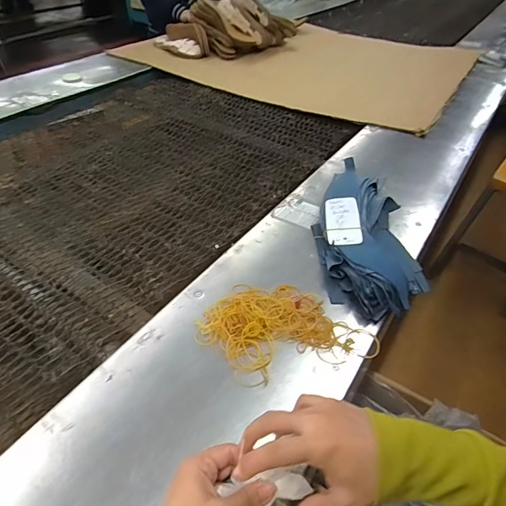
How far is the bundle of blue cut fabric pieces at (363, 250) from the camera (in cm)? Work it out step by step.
Opposite edges: (344, 159), (401, 313)
Physical size: about 27.0 cm
Apparent size = sqrt((401 - 344)^2 + (313 - 159)^2) = 164 px
Focal length: about 370 px
Distance from the camera = focal length * physical size / apparent size = 370 * 27.0 / 164 = 60.9 cm
